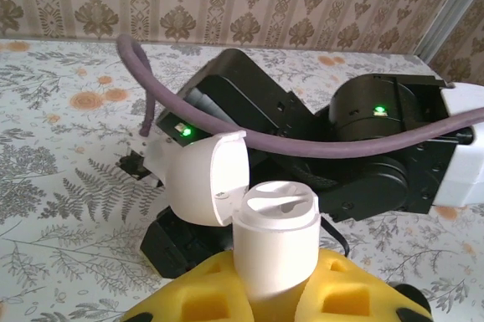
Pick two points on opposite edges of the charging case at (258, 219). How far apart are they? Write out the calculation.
Actual size ≈ 4.0 cm
Opposite edges: (193, 143), (307, 277)
Size in the image = √((307 − 193)² + (277 − 143)²) = 176 px
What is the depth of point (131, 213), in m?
0.364
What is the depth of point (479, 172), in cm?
17.0
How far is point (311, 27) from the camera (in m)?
0.760
